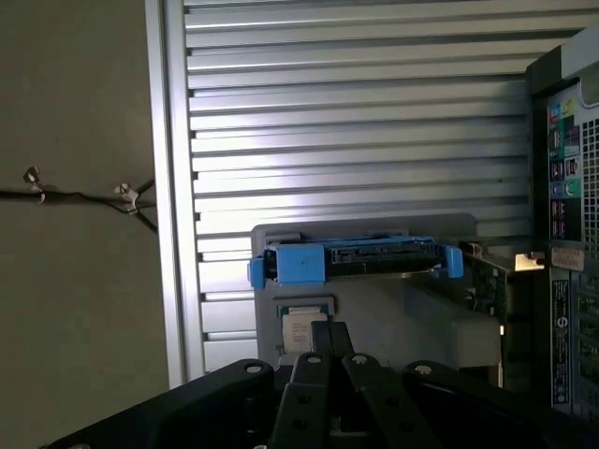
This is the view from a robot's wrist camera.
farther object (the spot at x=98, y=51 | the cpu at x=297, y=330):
The spot at x=98, y=51
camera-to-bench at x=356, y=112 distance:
13.9 inches
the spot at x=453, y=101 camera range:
13.9 inches
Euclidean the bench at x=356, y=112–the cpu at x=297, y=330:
8.4 inches
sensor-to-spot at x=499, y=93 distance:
13.9 inches
